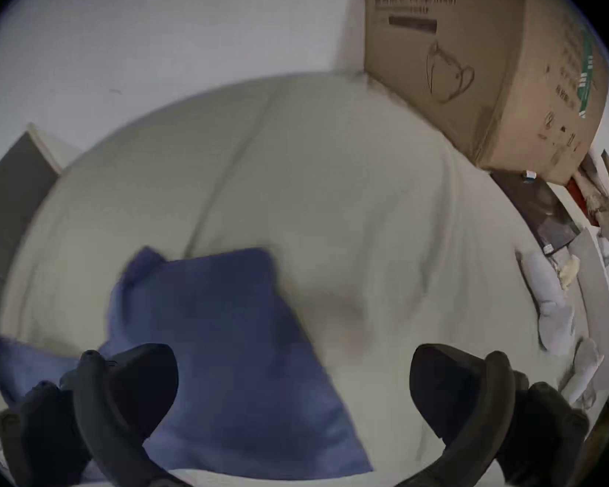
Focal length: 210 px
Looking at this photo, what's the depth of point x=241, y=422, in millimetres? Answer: 102 mm.
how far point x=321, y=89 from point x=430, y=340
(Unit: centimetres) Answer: 53.0 cm.
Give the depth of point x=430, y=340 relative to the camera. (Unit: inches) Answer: 5.2 in.
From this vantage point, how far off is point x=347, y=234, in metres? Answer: 0.187 m.
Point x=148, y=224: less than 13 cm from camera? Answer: No.
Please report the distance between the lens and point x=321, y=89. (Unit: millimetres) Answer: 418 mm.
